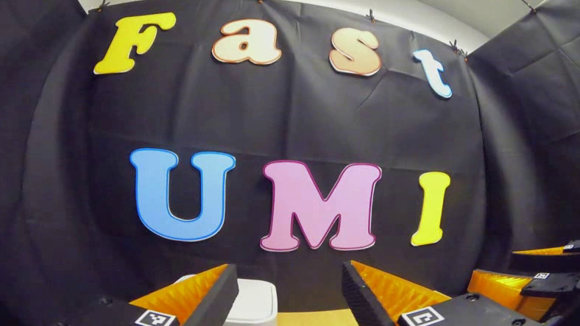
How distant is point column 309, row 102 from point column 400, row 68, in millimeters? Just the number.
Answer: 426
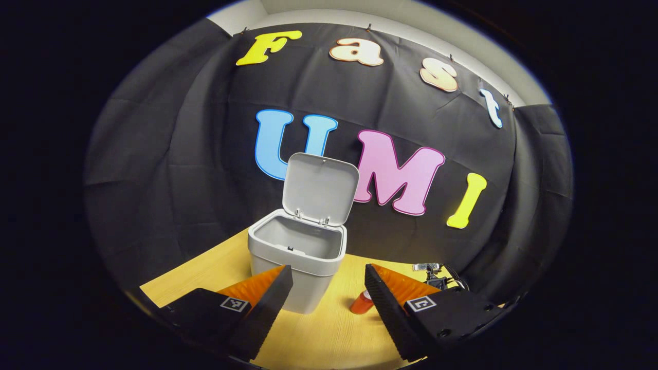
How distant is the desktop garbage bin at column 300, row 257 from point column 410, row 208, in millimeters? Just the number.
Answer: 517
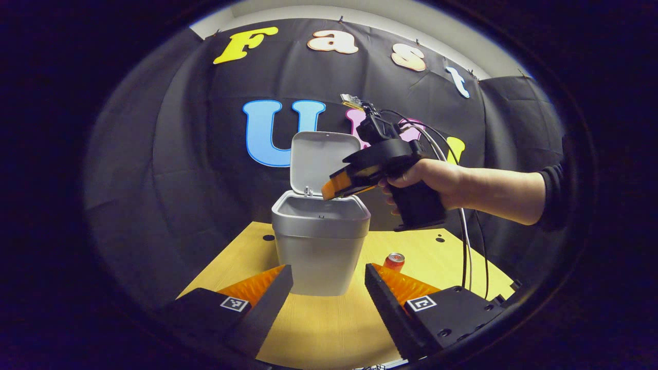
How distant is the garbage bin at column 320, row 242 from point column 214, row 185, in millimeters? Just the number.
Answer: 647
